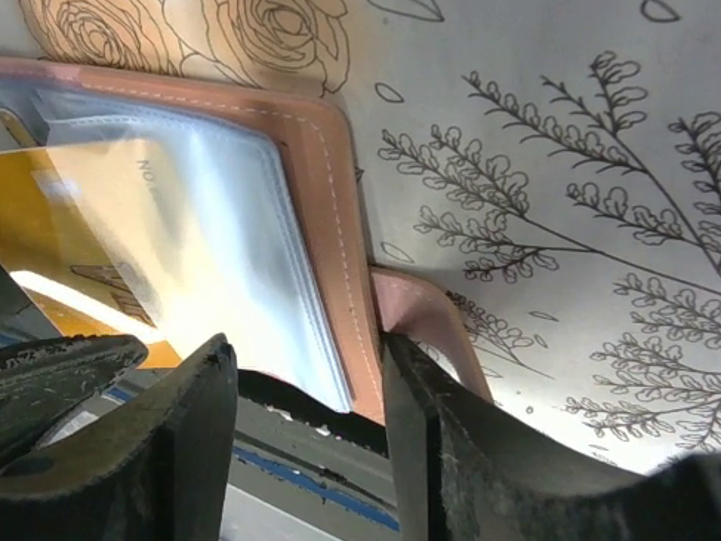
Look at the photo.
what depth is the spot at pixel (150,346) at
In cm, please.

Roughly 18 cm.

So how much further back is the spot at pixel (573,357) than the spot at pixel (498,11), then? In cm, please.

Just about 5 cm.

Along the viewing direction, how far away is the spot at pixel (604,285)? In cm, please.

11 cm from the camera.

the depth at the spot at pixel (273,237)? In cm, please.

Maybe 13 cm.

